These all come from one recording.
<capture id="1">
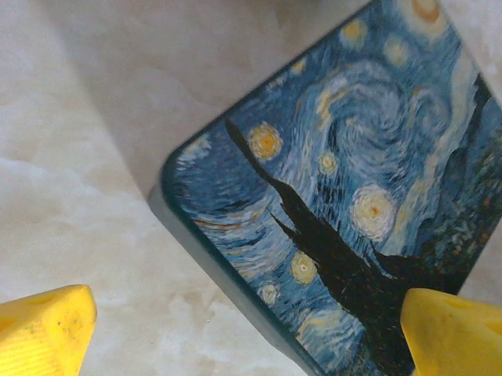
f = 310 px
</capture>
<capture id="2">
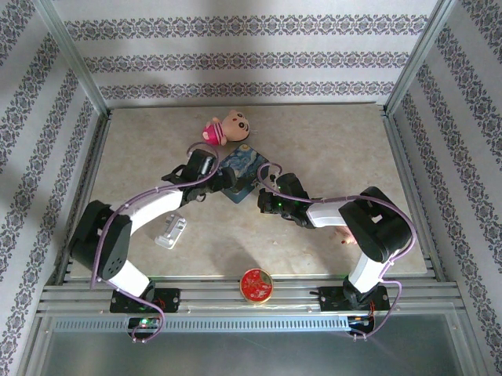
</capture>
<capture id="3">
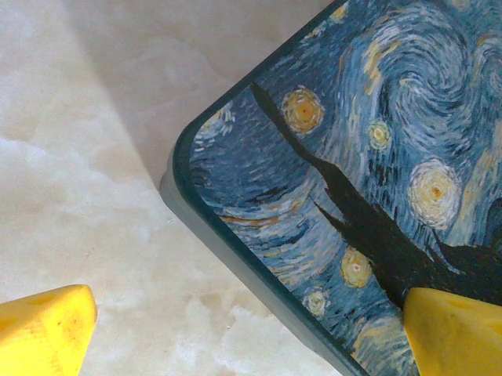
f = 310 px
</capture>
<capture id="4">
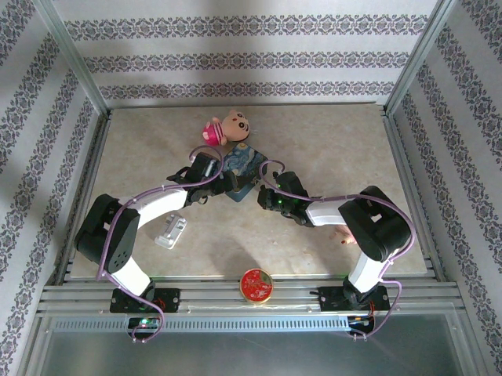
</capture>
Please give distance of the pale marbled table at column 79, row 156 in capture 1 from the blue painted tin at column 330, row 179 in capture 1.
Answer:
About 12 cm apart.
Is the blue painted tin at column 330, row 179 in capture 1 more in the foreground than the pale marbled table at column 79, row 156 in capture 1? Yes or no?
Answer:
yes
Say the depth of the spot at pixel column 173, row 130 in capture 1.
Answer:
That's 17 cm.
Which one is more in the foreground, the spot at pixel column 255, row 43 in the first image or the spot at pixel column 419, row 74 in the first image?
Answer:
The spot at pixel column 419, row 74 in the first image is closer.
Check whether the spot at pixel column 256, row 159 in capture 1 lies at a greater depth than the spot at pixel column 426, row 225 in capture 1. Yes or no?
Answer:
no
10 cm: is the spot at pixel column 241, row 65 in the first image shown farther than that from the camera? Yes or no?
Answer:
yes
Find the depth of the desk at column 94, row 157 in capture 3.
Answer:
Around 13 cm.
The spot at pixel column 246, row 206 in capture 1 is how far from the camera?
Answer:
Depth: 10 cm.
